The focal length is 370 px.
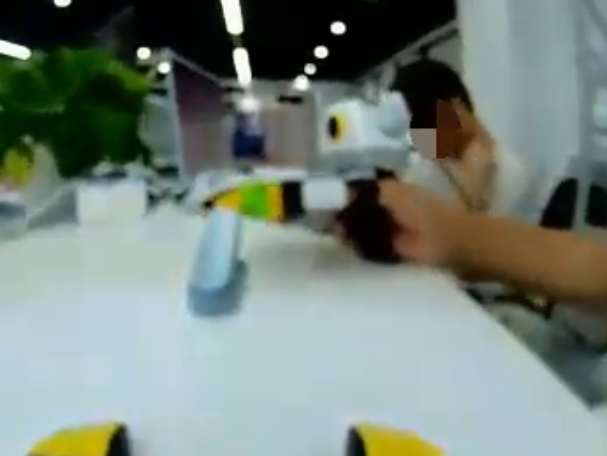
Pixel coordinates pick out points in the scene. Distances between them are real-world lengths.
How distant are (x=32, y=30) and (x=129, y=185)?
516.5 cm

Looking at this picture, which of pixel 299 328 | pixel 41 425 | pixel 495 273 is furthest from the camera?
pixel 495 273

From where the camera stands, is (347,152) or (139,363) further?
(347,152)

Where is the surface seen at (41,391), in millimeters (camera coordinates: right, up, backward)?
(-109, -69, -120)

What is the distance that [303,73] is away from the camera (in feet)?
23.595

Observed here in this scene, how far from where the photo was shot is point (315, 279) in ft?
0.944

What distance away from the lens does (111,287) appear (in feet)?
0.787

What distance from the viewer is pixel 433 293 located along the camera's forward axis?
0.275m

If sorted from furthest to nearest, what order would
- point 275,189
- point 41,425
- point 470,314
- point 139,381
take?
point 275,189 → point 470,314 → point 139,381 → point 41,425

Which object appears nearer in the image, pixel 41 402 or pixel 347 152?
pixel 41 402

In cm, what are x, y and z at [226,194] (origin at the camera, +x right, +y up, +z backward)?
(-6.1, 2.7, -29.3)

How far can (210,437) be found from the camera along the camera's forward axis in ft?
0.379

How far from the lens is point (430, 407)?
140 mm

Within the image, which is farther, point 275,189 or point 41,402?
point 275,189

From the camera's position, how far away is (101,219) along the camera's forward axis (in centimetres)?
46.1

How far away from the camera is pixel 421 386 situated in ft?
0.509

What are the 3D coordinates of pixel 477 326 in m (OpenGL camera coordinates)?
(0.114, -0.060, -0.219)

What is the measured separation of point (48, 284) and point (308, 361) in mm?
203

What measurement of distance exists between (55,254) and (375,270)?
0.300 metres

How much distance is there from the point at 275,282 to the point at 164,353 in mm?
119

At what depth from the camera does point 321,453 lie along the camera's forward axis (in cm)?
11.3

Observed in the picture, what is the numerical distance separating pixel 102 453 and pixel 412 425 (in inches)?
4.39

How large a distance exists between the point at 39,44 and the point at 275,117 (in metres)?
4.327
